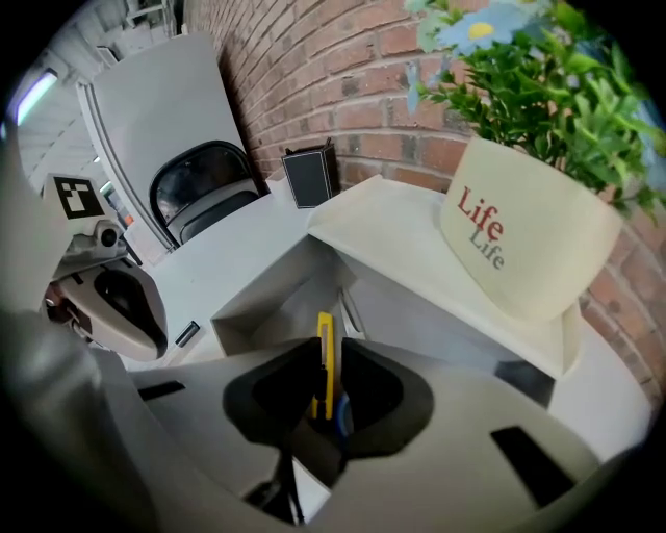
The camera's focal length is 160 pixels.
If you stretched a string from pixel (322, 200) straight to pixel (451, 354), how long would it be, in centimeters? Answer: 32.7 cm.
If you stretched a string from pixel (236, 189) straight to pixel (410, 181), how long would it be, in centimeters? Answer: 67.2 cm.
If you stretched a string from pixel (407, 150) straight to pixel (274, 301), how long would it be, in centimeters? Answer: 29.9 cm.
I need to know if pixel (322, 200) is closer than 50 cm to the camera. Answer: Yes.
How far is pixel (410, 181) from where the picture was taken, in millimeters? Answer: 247 mm.
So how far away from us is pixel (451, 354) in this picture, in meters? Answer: 0.107 m.
